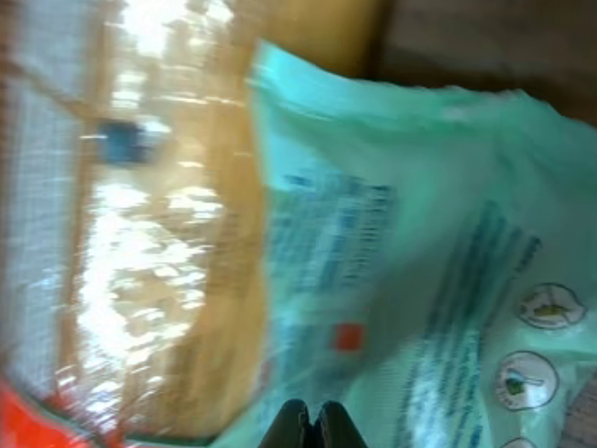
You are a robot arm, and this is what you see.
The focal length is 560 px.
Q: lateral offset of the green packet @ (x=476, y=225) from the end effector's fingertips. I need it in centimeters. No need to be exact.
3 cm to the right
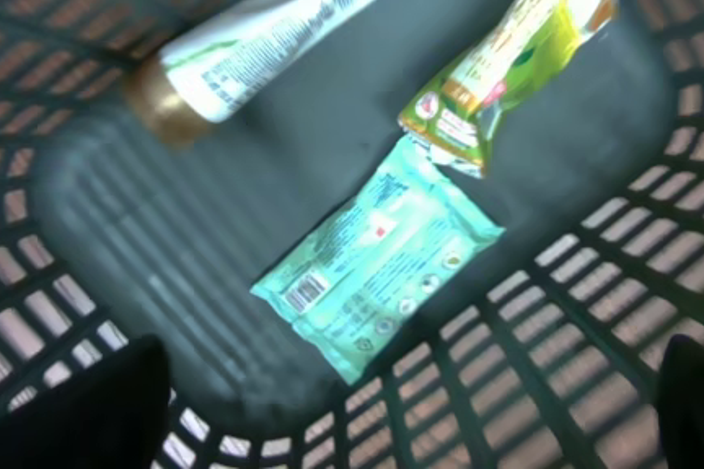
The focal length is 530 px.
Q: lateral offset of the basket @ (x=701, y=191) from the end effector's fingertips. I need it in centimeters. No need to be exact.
15 cm to the right
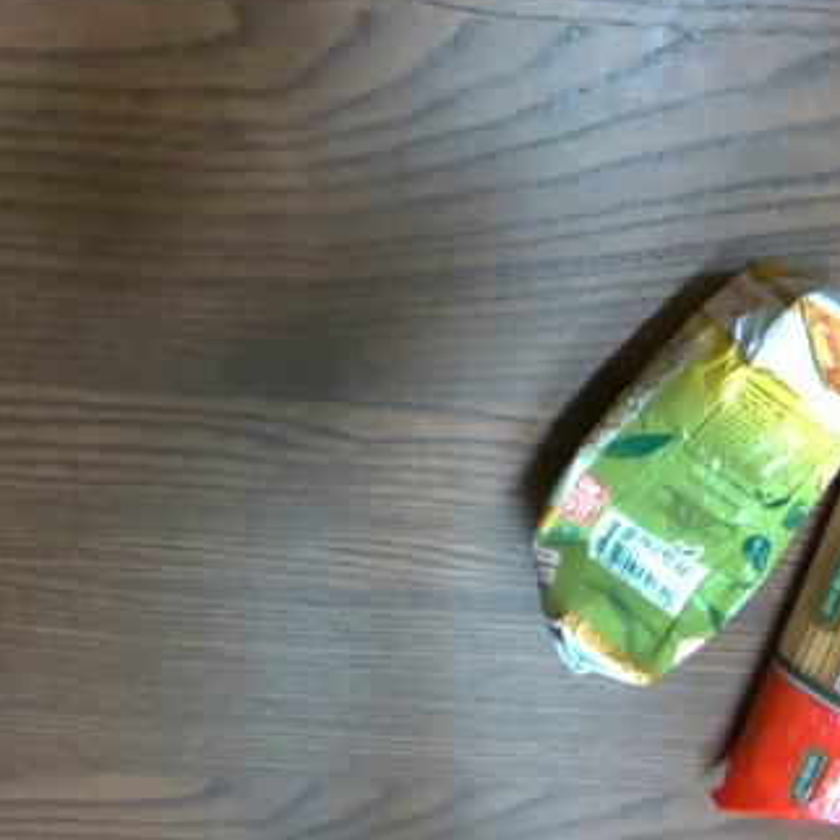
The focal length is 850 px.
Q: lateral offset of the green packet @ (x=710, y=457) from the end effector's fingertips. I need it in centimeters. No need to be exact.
9 cm to the right
